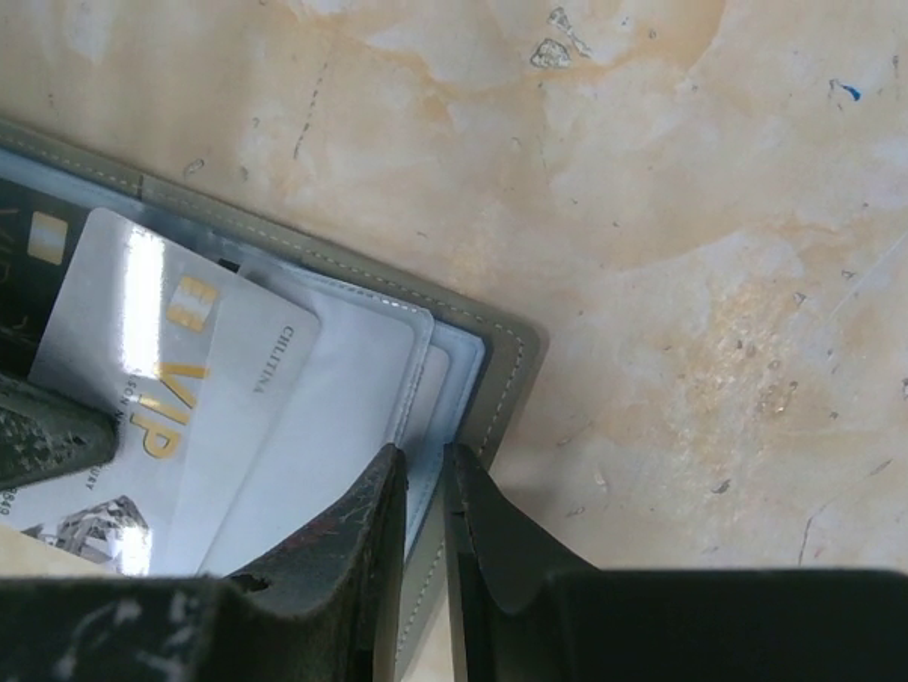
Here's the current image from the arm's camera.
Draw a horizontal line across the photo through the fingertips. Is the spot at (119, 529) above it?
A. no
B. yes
A
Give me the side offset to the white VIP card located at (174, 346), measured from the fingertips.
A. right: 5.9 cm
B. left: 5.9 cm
B
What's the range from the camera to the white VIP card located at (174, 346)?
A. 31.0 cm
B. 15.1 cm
B
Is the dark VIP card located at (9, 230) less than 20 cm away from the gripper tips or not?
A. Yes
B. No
A
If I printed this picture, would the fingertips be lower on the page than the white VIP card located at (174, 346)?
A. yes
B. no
A
